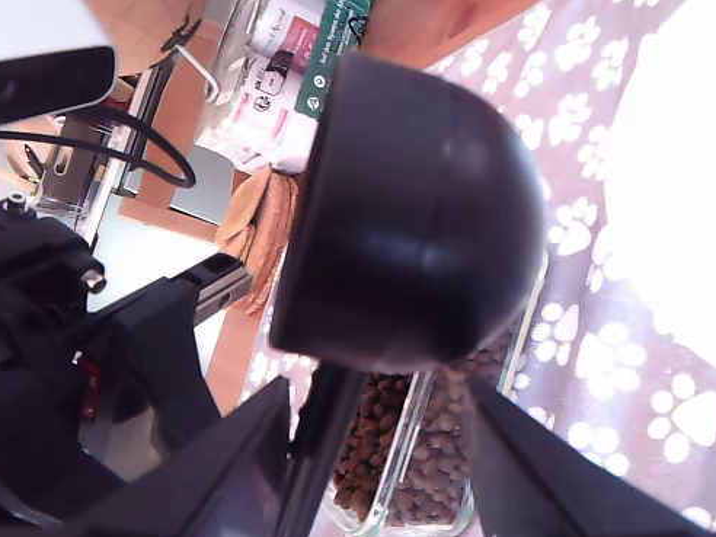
camera distance difference pixel (360,31) vs the cup near (408,211)	68.9 centimetres
distance from camera to pixel (553,133)	38.7 centimetres
pixel (574,384) observed depth	30.3 centimetres
camera-to-pixel (168,344) distance	17.2 centimetres
pixel (654,354) depth	27.9 centimetres
